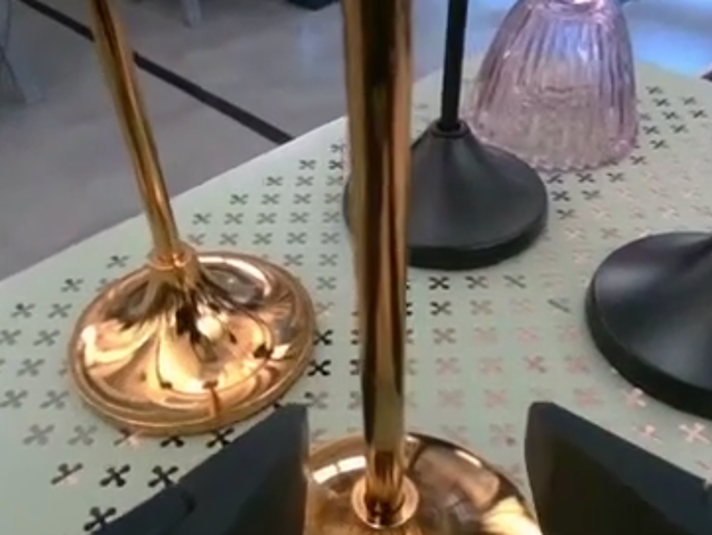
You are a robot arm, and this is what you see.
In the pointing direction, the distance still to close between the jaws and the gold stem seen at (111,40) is 2.8cm.
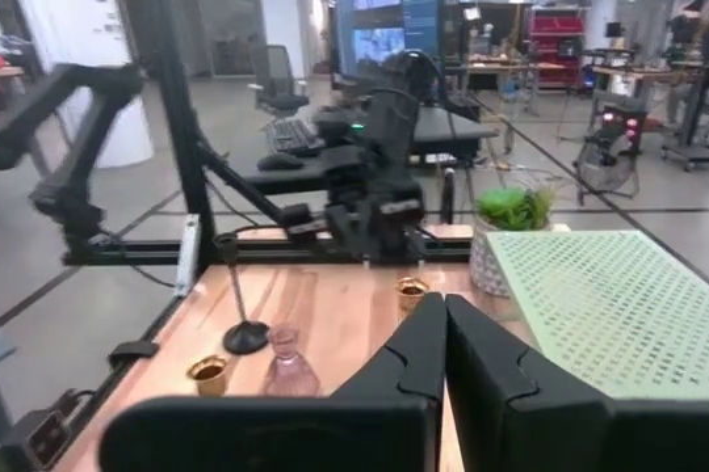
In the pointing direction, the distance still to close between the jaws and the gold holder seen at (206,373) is 20.0cm.
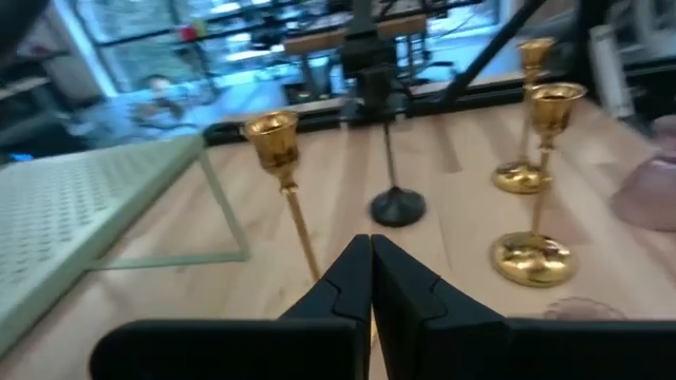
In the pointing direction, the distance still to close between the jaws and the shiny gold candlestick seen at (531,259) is 17.2cm.
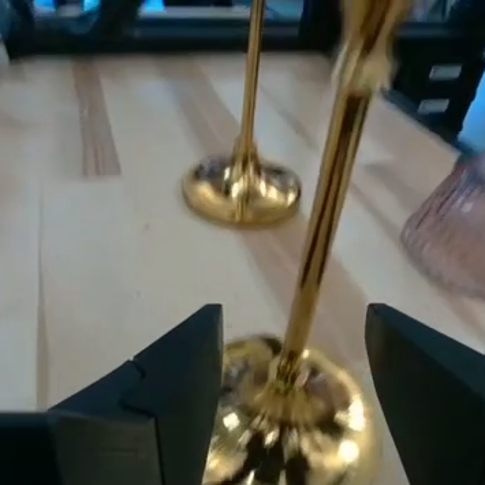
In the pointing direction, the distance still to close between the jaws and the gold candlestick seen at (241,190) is 14.2cm.
